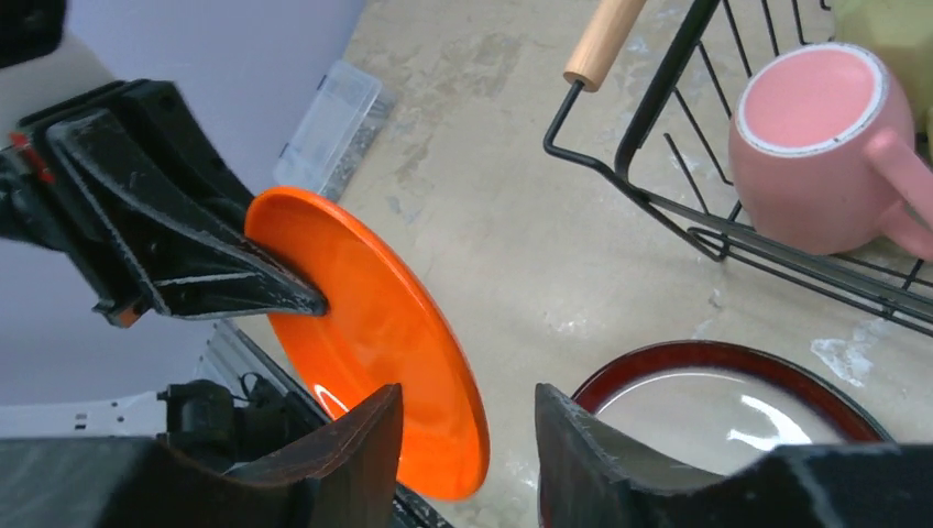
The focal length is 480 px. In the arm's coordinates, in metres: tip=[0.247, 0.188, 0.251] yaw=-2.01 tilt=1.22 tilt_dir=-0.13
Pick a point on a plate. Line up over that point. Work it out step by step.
Plate: pixel (374, 319)
Going straight down, the gripper lands at: (680, 421)
Offset right in the image ≈ -0.067 m
Offset up in the image ≈ 0.037 m
Image right, in the arm's axes = (cos(yaw), sin(yaw)) = (cos(-2.01), sin(-2.01)) = (-0.425, -0.905)
Image up, in the arm's axes = (-sin(yaw), cos(yaw)) = (0.905, -0.425)
Move = offset right * image right + offset up * image up = -0.067 * (-0.425, -0.905) + 0.037 * (0.905, -0.425) = (0.062, 0.045) m
Goal = tip + move = (0.247, 0.188) + (0.062, 0.045) = (0.309, 0.233) m
Length of the move = sqrt(0.062^2 + 0.045^2) = 0.077 m
Lined up to begin with (within 0.02 m)? 0.077 >= 0.02, so no
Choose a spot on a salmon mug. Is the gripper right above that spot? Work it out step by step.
Salmon mug: pixel (820, 143)
Going straight down, the gripper lands at: (680, 421)
Offset right in the image ≈ 0.106 m
Offset up in the image ≈ 0.104 m
Image right, in the arm's axes = (cos(yaw), sin(yaw)) = (cos(-2.01), sin(-2.01)) = (-0.425, -0.905)
Image up, in the arm's axes = (-sin(yaw), cos(yaw)) = (0.905, -0.425)
Move = offset right * image right + offset up * image up = 0.106 * (-0.425, -0.905) + 0.104 * (0.905, -0.425) = (0.049, -0.140) m
Goal = tip + move = (0.247, 0.188) + (0.049, -0.140) = (0.296, 0.048) m
Length of the move = sqrt(0.049^2 + (-0.140)^2) = 0.148 m
Lined up (within 0.02 m)? 0.148 >= 0.02, so no
